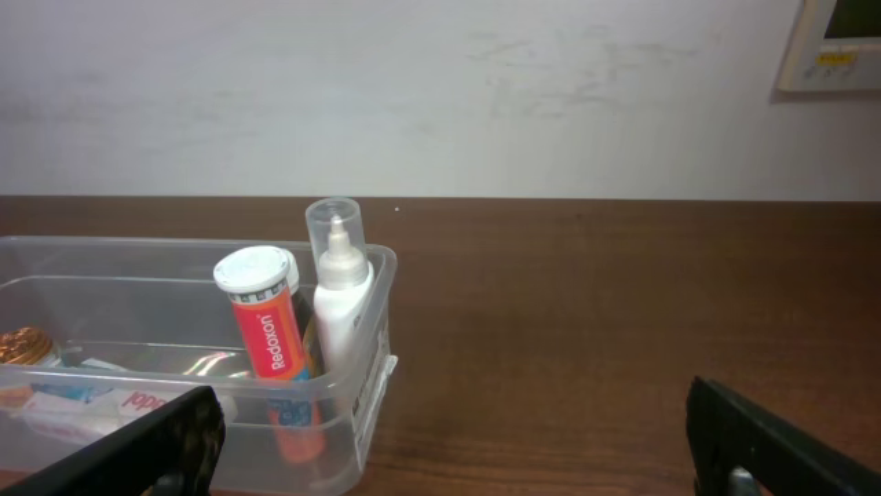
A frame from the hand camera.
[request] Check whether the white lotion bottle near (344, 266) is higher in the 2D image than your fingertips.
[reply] Yes.
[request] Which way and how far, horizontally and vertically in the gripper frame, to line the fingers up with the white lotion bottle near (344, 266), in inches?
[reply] 2.1 in left; 1.9 in down.
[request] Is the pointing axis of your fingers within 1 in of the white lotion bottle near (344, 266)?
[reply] No.
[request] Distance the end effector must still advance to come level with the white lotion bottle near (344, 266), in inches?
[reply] Approximately 6.3 in.
